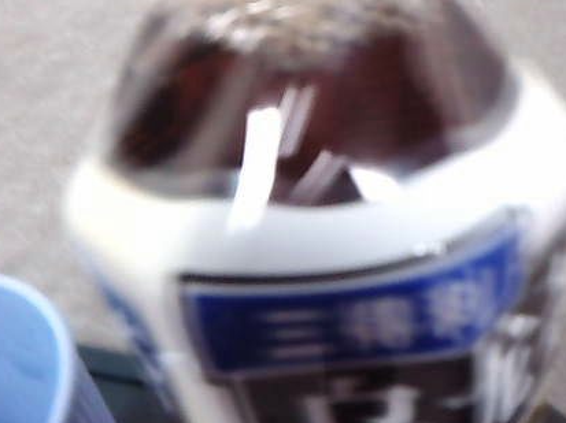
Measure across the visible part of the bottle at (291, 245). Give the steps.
Real span ≈ 24.8 cm
Edge pixels: (67, 203), (563, 297)
Span in the image = √((563 − 67)² + (297 − 203)²) = 505 px
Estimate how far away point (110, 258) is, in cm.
7.8
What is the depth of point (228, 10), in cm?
10.7
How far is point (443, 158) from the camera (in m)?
0.16
